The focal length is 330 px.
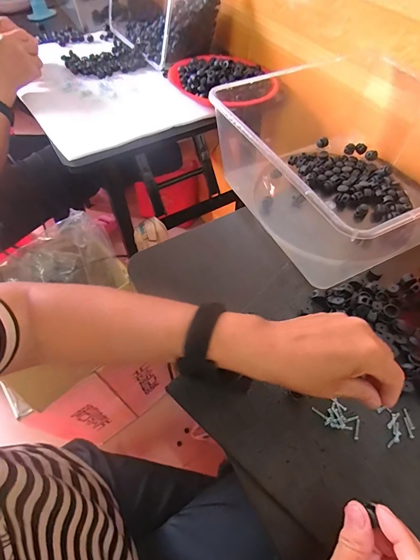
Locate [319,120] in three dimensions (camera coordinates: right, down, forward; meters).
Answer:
(0.274, -0.399, 0.819)

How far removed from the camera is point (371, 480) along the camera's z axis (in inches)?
12.08

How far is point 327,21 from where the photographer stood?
1.990 ft

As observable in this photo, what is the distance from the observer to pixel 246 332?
0.267 m

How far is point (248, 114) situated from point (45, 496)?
70.7 cm

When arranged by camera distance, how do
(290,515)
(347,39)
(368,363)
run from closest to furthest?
(368,363) → (290,515) → (347,39)

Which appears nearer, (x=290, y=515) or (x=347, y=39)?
(x=290, y=515)

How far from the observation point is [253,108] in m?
0.677

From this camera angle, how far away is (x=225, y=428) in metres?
0.328

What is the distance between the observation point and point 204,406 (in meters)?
0.336

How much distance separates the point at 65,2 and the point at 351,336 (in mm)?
1355

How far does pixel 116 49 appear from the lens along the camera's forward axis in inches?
32.39

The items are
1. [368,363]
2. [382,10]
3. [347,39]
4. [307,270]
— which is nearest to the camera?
[368,363]

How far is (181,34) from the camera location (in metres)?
0.734

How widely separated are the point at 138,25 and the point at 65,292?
881 millimetres

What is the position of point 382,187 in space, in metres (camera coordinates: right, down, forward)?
(0.277, -0.150, 0.526)

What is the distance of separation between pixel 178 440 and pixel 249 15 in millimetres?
1149

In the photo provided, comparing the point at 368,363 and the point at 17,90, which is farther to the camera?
the point at 17,90

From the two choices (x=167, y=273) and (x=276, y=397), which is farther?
(x=167, y=273)

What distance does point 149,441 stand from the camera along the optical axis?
3.294 ft

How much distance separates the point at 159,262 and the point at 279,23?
0.626m

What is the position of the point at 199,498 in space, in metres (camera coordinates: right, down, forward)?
(-0.014, 0.300, 0.448)

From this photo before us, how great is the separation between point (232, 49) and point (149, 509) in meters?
1.024
